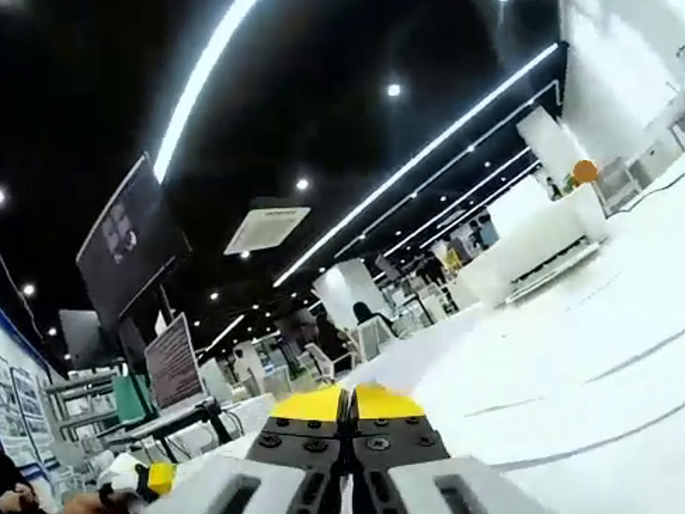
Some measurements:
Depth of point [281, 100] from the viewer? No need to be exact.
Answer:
Approximately 243 centimetres.
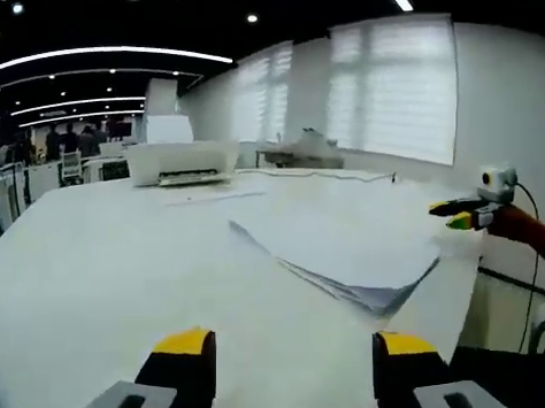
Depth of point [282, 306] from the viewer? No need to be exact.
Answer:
Approximately 21 centimetres.
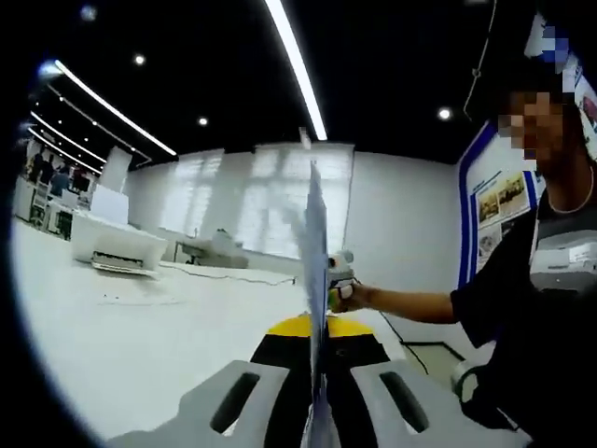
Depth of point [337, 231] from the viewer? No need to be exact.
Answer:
Approximately 253 centimetres.
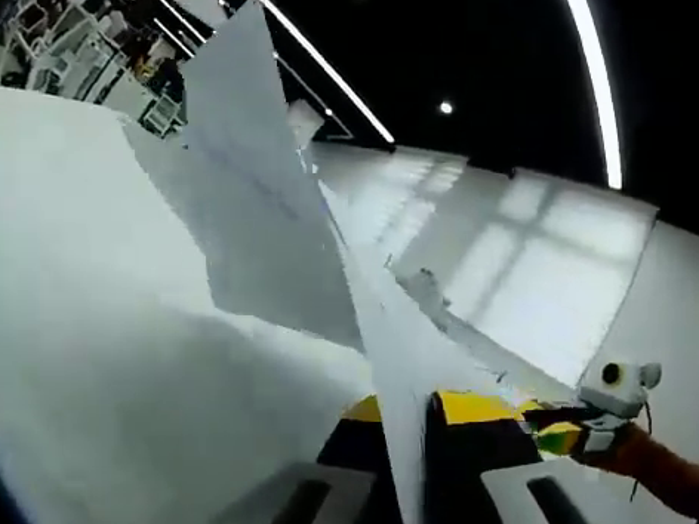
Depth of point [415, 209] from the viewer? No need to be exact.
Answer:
Approximately 386 centimetres.
